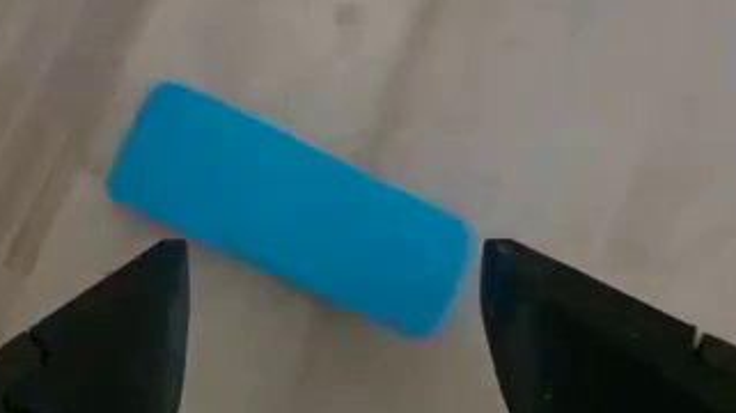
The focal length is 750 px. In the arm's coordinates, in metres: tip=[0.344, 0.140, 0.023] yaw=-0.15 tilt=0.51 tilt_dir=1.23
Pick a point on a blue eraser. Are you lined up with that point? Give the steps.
Blue eraser: at (271, 203)
Going straight down, the gripper lands at: (319, 266)
Error right in the picture: about -0.009 m
Error up in the picture: about 0.011 m
Picture right, in the arm's axes = (cos(yaw), sin(yaw)) = (cos(-0.15), sin(-0.15)) = (0.989, -0.149)
Picture up, in the arm's axes = (-sin(yaw), cos(yaw)) = (0.149, 0.989)
Move = error right * picture right + error up * picture up = -0.009 * (0.989, -0.149) + 0.011 * (0.149, 0.989) = (-0.007, 0.012) m
Target = tip + move = (0.344, 0.140) + (-0.007, 0.012) = (0.337, 0.152) m
Distance to move = sqrt((-0.007)^2 + 0.012^2) = 0.014 m
Lined up (within 0.02 m)? 0.014 < 0.02, so yes
